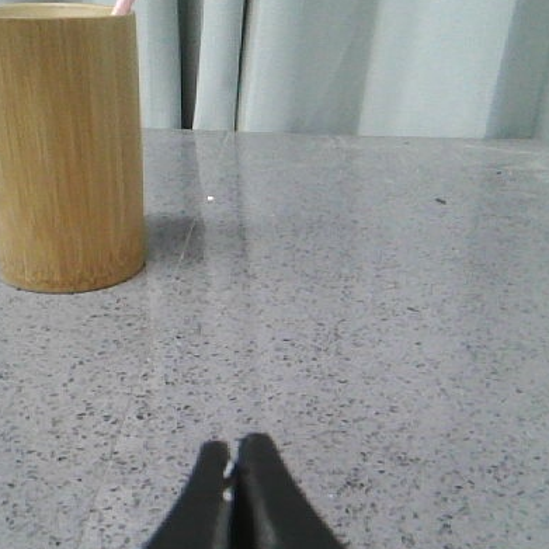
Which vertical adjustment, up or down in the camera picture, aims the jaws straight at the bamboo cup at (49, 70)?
up
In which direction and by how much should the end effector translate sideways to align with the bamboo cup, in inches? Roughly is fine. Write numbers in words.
three inches left
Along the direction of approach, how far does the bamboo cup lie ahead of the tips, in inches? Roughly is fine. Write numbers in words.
eight inches
